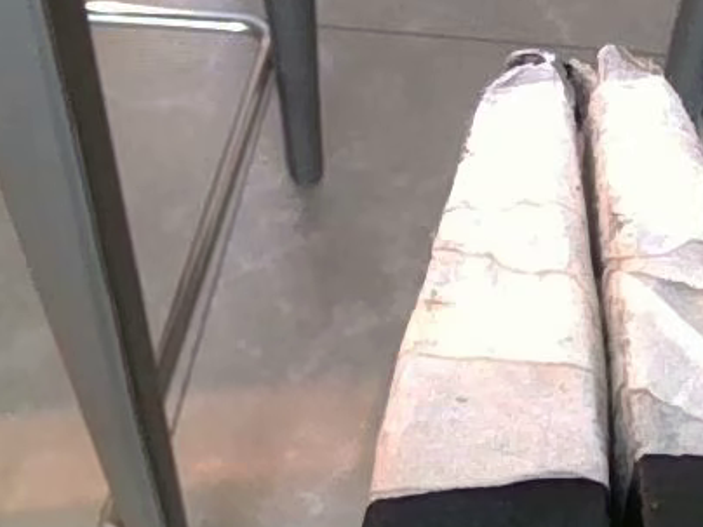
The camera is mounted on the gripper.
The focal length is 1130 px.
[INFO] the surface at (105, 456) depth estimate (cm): 62.1
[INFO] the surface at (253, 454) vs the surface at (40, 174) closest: surface at (40, 174)
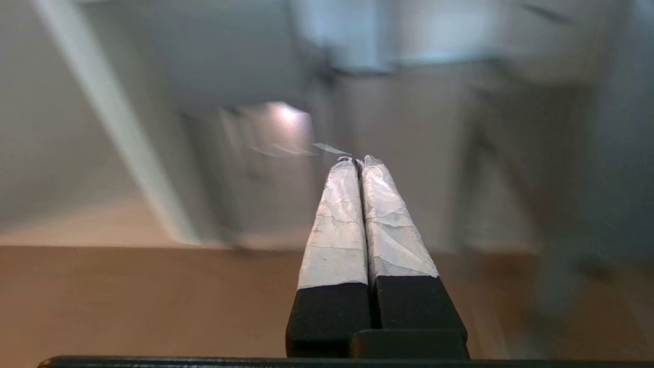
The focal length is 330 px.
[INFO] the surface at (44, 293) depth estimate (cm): 113.1
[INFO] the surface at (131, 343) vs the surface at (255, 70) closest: surface at (255, 70)
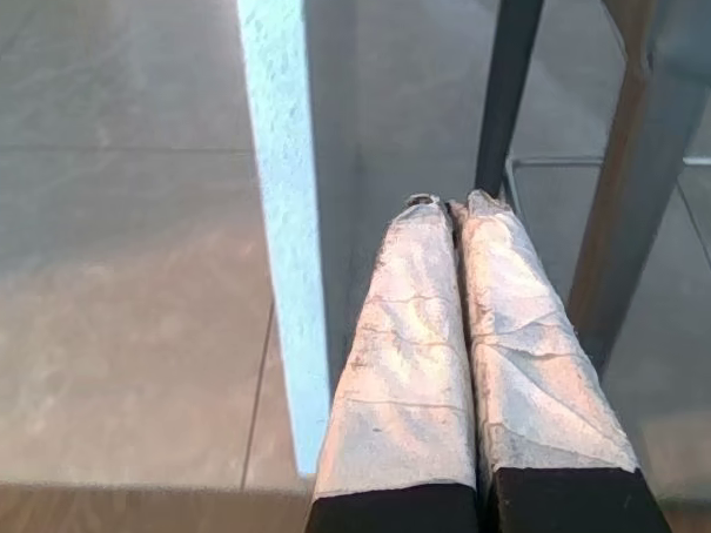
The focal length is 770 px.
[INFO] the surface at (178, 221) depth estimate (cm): 114.3
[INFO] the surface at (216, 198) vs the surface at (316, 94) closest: surface at (316, 94)
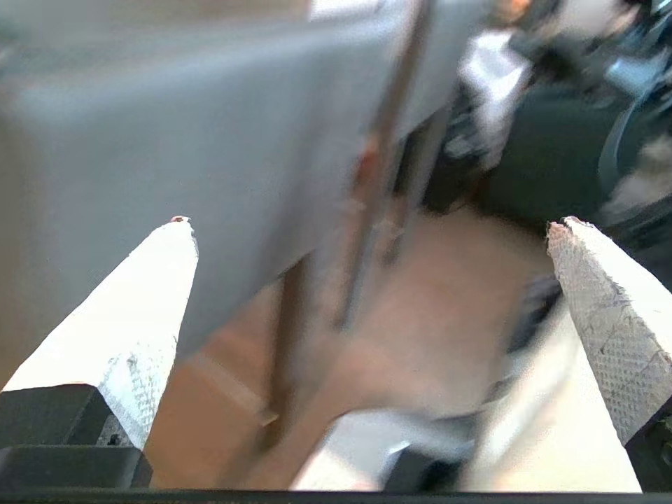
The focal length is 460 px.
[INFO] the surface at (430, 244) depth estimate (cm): 165.9
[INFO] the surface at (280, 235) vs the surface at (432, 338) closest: surface at (280, 235)
